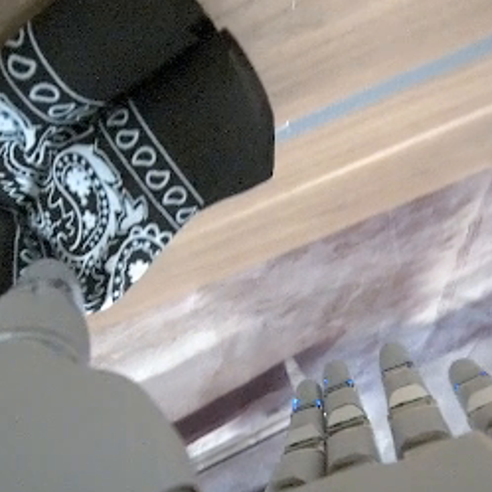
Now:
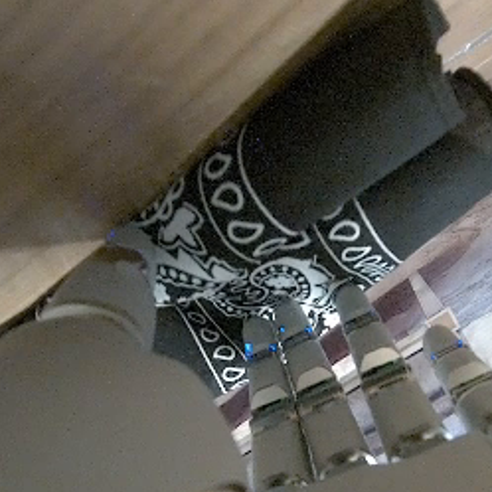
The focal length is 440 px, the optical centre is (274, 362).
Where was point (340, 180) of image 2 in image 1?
[100, 52]
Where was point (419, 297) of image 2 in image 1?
[292, 379]
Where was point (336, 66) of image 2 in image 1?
out of view
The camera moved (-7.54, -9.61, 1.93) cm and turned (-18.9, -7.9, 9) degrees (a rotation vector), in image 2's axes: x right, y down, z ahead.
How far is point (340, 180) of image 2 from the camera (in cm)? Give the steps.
Same point in image 1: (100, 52)
Lens distortion: small, but non-square pixels can throw off triangulation
Depth ≈ 10.3 cm
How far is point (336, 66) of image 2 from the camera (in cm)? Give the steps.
Same point in image 1: out of view, so can't triangulate
Depth ≈ 9.4 cm
